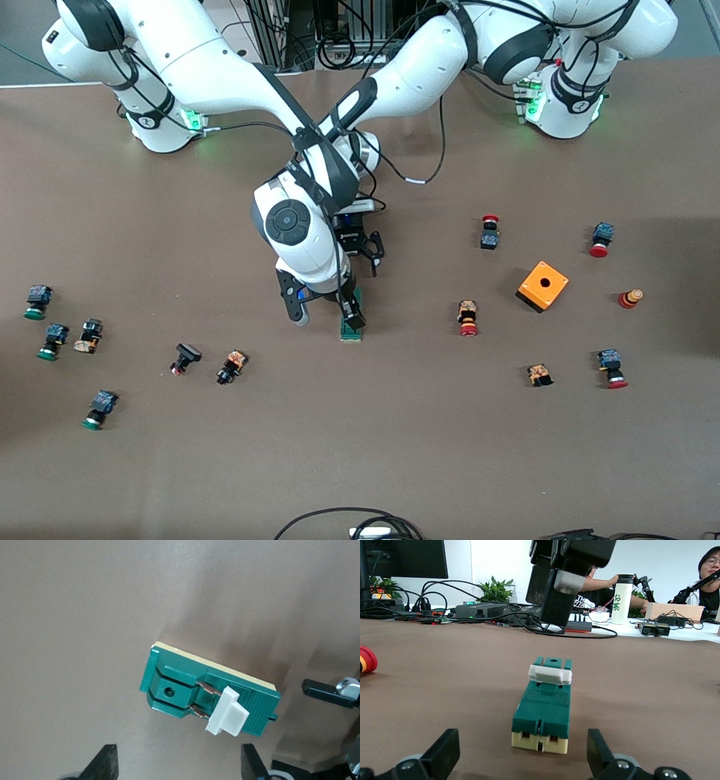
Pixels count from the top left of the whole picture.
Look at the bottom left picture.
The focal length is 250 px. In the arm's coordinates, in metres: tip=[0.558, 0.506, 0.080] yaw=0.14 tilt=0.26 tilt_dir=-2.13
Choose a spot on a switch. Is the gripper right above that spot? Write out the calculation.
Switch: at (203, 697)
Where the gripper would land: (192, 715)
Offset right in the image ≈ 0.010 m
Offset up in the image ≈ 0.018 m
Image right, in the arm's axes = (cos(yaw), sin(yaw)) = (cos(0.14), sin(0.14)) = (0.990, 0.140)
Image up, in the arm's axes = (-sin(yaw), cos(yaw)) = (-0.140, 0.990)
Move = offset right · image right + offset up · image up = 0.010 · (0.990, 0.140) + 0.018 · (-0.140, 0.990) = (0.007, 0.019) m
Goal = tip + move = (0.558, 0.506) + (0.007, 0.019) = (0.565, 0.525) m
Length of the move = √(0.007² + 0.019²) = 0.02025 m
Lined up (within 0.02 m)? 0.02025 ≥ 0.02, so no
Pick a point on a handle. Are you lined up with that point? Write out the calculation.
Handle: at (227, 713)
Where the gripper would land: (192, 715)
Offset right in the image ≈ 0.031 m
Offset up in the image ≈ 0.016 m
Image right, in the arm's axes = (cos(yaw), sin(yaw)) = (cos(0.14), sin(0.14)) = (0.990, 0.140)
Image up, in the arm's axes = (-sin(yaw), cos(yaw)) = (-0.140, 0.990)
Move = offset right · image right + offset up · image up = 0.031 · (0.990, 0.140) + 0.016 · (-0.140, 0.990) = (0.028, 0.020) m
Goal = tip + move = (0.558, 0.506) + (0.028, 0.020) = (0.586, 0.526) m
Length of the move = √(0.028² + 0.020²) = 0.034 m
Lined up (within 0.02 m)? 0.034 ≥ 0.02, so no
